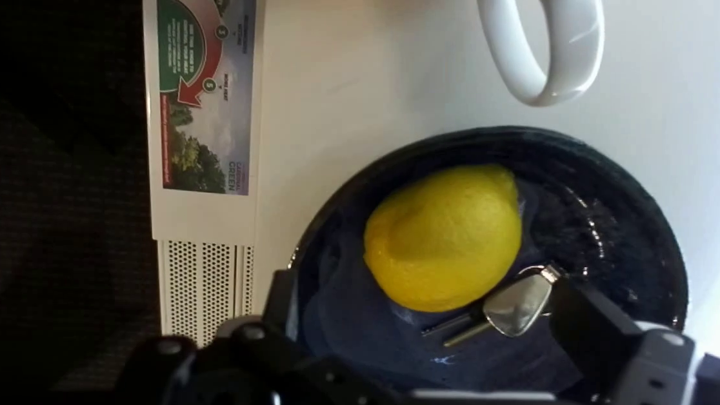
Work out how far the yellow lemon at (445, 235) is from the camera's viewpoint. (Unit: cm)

18.6

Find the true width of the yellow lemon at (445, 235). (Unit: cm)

6.8

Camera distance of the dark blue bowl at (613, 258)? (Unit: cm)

23.1

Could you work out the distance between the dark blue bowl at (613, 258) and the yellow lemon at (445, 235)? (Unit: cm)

10.3

